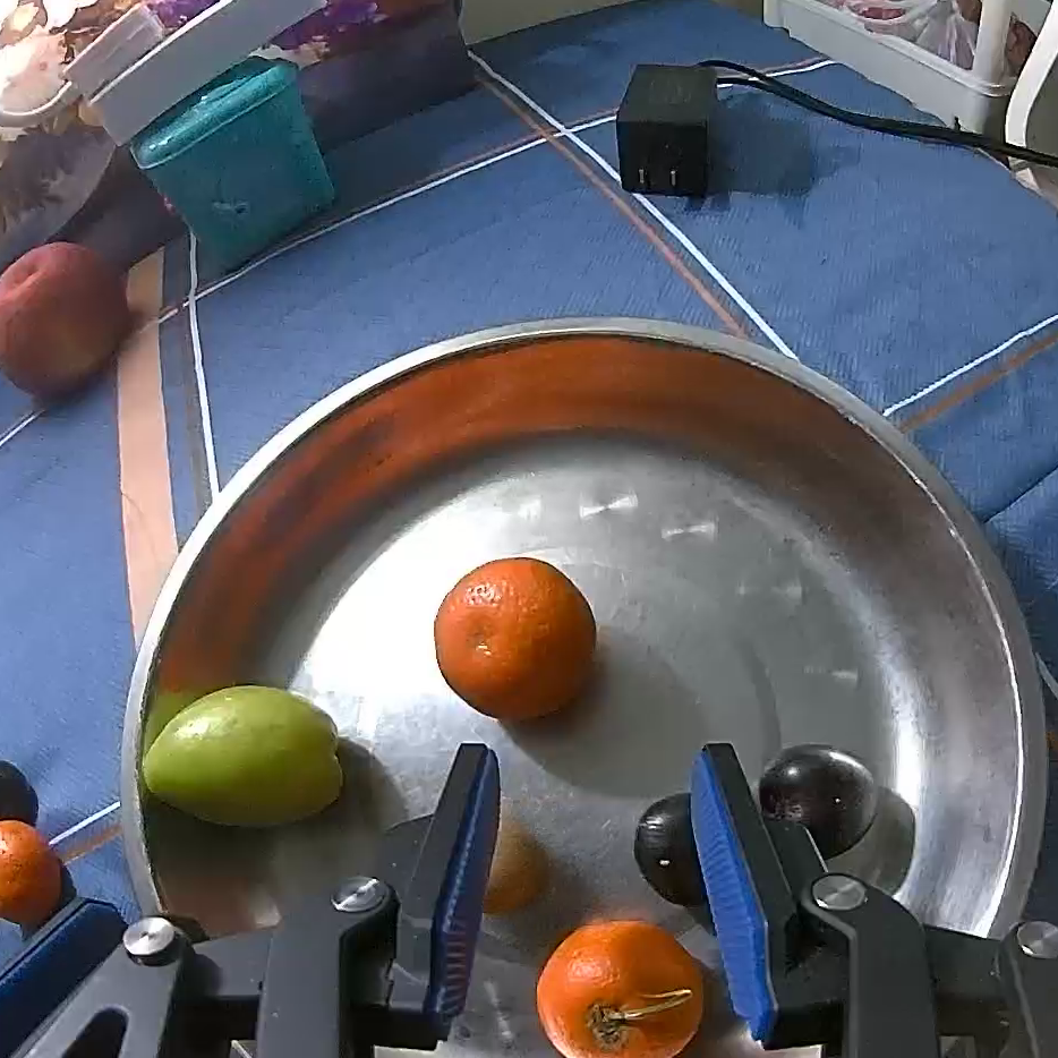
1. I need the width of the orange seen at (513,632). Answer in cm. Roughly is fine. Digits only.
4
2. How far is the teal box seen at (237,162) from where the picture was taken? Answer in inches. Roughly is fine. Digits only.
9
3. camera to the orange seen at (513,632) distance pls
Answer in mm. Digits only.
155
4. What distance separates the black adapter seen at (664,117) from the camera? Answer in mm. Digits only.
229
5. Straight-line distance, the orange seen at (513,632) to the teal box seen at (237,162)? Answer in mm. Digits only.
260
